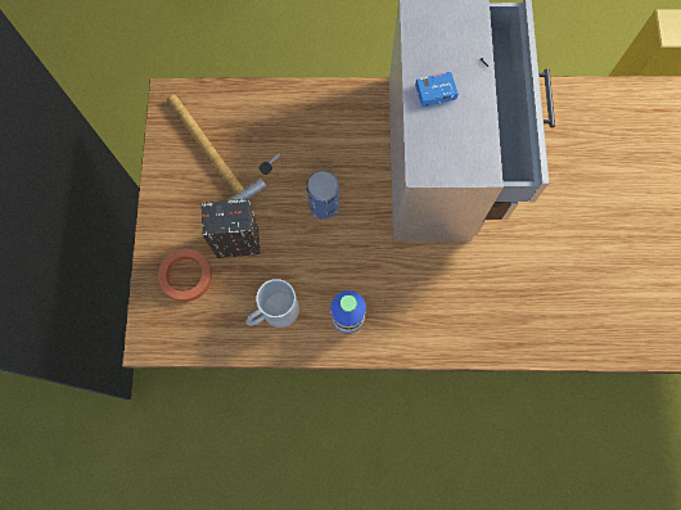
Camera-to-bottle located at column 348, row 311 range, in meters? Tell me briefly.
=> 1.29 metres or so.
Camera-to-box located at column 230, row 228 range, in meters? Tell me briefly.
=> 1.31 metres or so.
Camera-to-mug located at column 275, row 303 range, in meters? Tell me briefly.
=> 1.43 metres or so.
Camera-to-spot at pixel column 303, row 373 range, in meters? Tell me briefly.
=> 2.24 metres or so.
